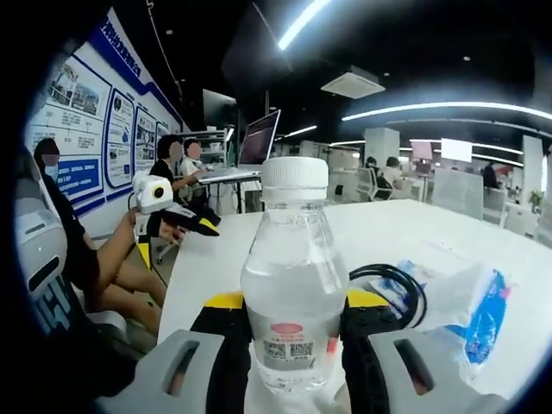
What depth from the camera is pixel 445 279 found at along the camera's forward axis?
8.11 inches

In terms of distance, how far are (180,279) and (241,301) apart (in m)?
0.24

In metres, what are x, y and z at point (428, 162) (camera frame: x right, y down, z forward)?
(2.525, -0.889, 2.720)

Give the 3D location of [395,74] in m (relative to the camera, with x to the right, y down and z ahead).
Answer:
(1.771, -2.378, 2.207)

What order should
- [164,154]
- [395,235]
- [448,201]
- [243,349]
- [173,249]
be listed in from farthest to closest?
1. [173,249]
2. [164,154]
3. [448,201]
4. [395,235]
5. [243,349]

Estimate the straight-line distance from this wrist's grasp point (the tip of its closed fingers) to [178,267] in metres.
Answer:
0.28

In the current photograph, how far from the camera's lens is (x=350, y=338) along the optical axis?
0.210 feet

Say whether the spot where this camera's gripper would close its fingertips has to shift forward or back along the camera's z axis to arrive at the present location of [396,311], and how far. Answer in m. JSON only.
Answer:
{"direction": "forward", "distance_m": 0.050}

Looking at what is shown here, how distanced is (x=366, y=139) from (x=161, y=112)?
4.99 metres

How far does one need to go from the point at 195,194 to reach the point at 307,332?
8.076 feet

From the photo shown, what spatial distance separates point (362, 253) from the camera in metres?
0.36

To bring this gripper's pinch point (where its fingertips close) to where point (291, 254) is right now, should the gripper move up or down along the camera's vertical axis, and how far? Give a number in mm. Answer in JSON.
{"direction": "up", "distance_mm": 36}

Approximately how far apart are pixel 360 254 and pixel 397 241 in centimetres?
13.4

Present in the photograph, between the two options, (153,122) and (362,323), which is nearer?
(362,323)

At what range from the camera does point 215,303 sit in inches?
3.20

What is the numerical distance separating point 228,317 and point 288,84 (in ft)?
13.46

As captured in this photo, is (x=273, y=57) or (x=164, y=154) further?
(x=164, y=154)

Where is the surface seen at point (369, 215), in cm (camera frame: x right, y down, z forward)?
(27.7, 2.1, 64.0)

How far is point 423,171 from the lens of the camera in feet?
9.39

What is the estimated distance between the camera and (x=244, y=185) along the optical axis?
1868mm

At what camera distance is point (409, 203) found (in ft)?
2.84

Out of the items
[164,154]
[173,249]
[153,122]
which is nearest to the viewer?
[164,154]

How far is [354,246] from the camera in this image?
397 mm

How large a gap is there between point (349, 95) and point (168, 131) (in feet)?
13.28

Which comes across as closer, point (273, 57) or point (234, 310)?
point (234, 310)

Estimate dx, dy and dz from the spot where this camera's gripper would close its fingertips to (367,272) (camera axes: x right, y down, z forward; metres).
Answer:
(0.111, 0.049, 0.149)

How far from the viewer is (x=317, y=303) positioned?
71 millimetres
